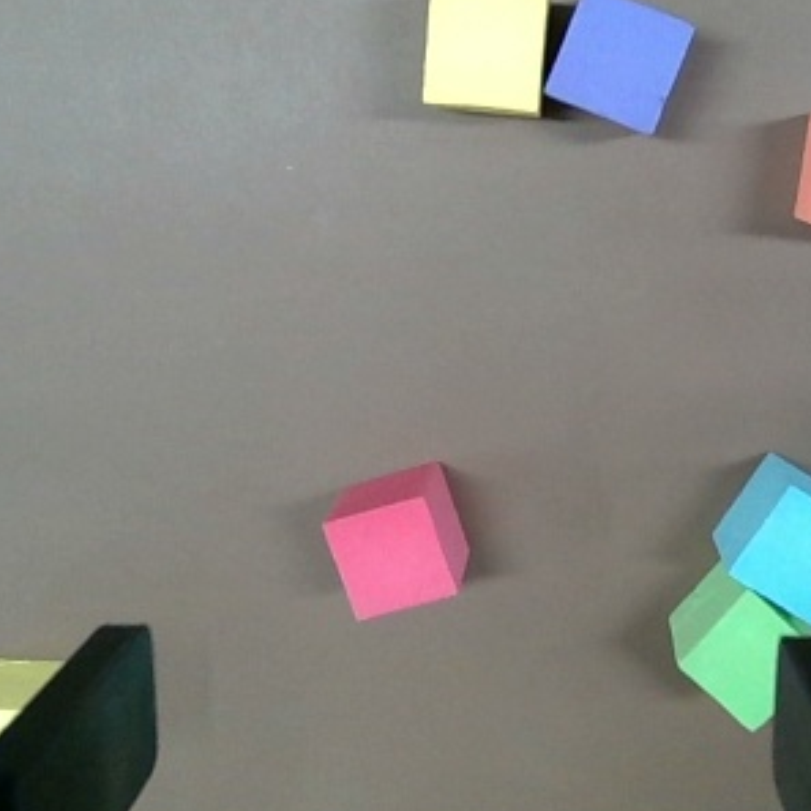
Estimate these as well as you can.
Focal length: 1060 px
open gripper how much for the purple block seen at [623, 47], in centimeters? 5.8
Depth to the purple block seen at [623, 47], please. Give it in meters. 0.534
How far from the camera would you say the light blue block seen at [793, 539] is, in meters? 0.567
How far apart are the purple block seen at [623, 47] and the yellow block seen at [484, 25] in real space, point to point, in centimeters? 7.1
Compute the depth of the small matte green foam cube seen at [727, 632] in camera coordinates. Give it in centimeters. 57.3
